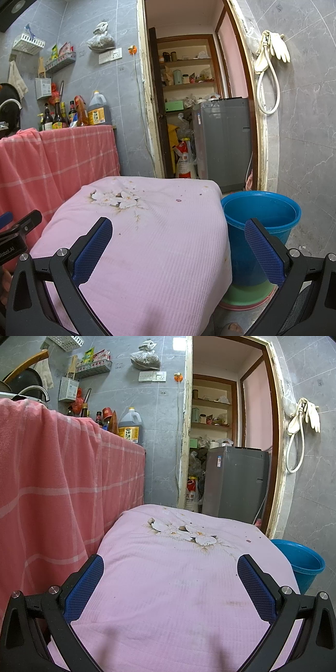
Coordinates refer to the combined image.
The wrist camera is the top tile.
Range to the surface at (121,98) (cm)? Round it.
I'd estimate 89 centimetres.

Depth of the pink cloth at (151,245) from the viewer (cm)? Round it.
Its depth is about 24 centimetres.

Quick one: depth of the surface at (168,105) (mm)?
About 1919 millimetres.

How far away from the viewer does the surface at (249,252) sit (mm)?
It's roughly 345 millimetres from the lens.

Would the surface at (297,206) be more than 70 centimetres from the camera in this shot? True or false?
false

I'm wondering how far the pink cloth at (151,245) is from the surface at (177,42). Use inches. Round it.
Just about 99 inches.

